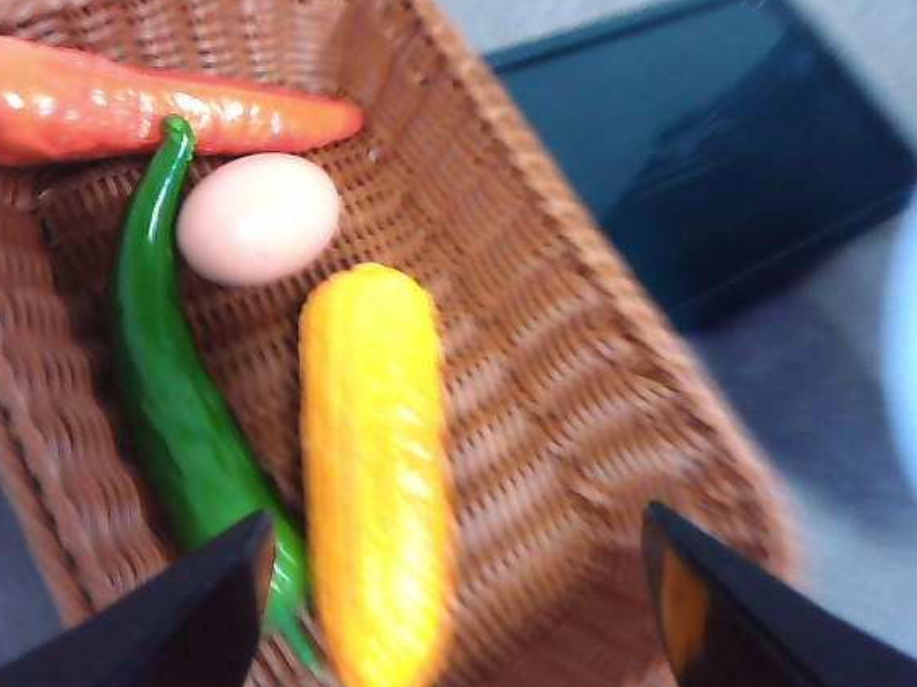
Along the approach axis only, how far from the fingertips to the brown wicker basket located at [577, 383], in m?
0.147 m along the approach axis.
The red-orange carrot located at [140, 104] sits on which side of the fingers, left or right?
I'm going with left.
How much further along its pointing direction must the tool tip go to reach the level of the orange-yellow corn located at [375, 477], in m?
0.091 m along the approach axis.
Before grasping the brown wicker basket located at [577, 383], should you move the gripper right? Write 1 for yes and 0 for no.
1
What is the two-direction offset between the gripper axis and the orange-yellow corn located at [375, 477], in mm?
Aligning the claw with the orange-yellow corn located at [375, 477] in the gripper's own frame takes 27 mm to the left and 44 mm down.
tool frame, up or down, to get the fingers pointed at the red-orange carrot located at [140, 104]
In the tool frame, the vertical direction toward the red-orange carrot located at [140, 104] is up.
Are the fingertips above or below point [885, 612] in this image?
In the image, the fingertips are above point [885, 612].
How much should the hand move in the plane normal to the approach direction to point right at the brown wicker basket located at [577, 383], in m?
Go 0.042 m to the right and 0.037 m down.
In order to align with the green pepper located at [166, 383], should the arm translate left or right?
Left, I think.
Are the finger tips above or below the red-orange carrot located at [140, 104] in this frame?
In the frame, the finger tips are below the red-orange carrot located at [140, 104].
